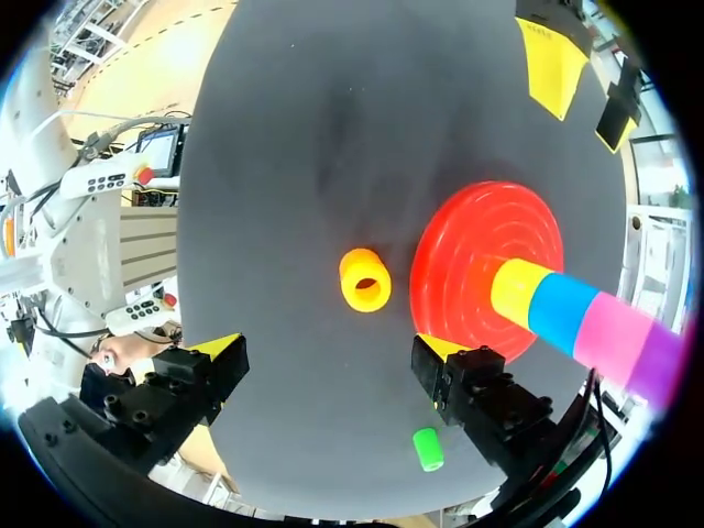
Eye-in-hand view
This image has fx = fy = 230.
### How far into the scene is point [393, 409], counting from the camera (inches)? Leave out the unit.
7.7

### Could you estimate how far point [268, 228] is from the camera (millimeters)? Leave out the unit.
175

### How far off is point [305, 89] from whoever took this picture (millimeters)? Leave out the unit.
155

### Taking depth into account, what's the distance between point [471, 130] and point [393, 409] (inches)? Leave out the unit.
10.7

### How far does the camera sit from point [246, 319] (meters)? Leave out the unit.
0.188

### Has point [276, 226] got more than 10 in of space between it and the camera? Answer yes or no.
no

